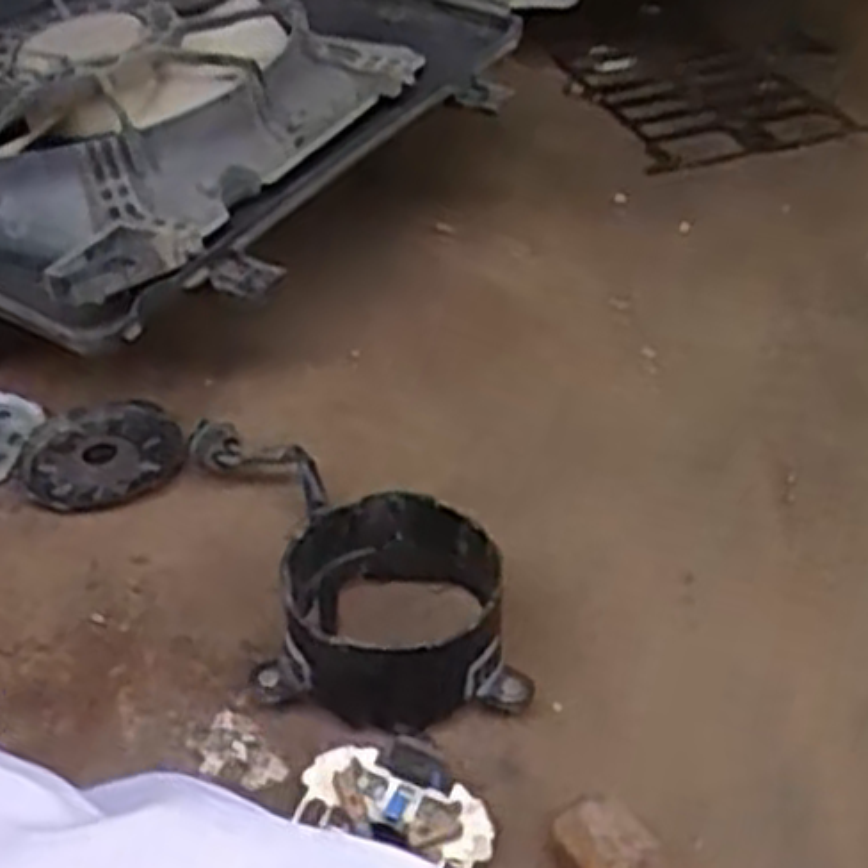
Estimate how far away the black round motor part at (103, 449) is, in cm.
84.9
